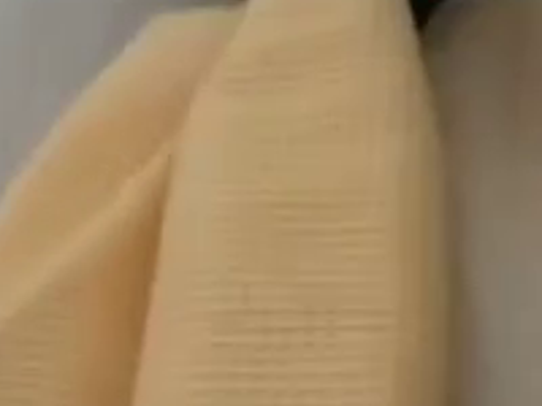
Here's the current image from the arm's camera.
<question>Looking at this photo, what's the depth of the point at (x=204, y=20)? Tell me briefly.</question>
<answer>The point at (x=204, y=20) is at a depth of 12.5in.</answer>
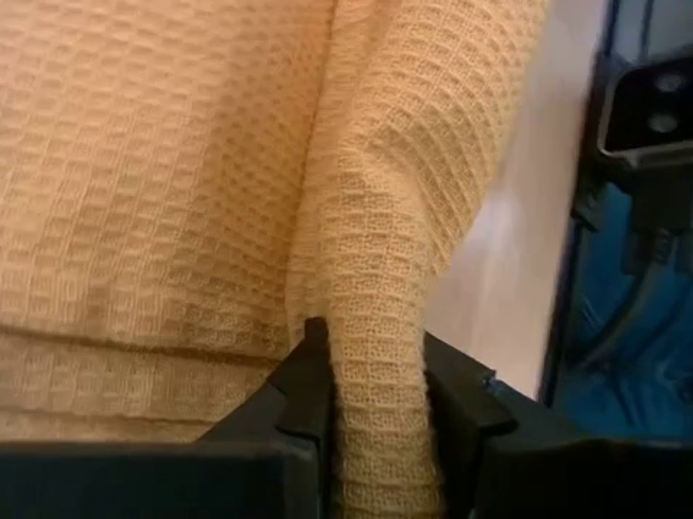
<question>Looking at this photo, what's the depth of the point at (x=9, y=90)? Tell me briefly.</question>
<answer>The point at (x=9, y=90) is at a depth of 3.3in.</answer>
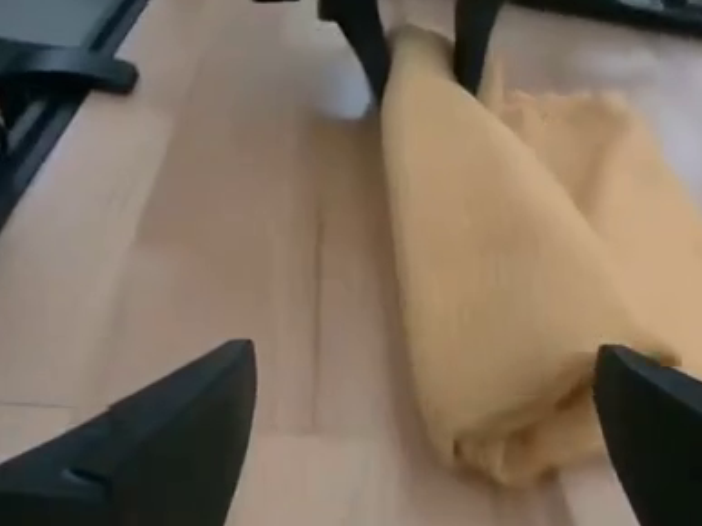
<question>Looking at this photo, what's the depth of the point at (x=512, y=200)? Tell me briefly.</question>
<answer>The point at (x=512, y=200) is at a depth of 7.9in.</answer>
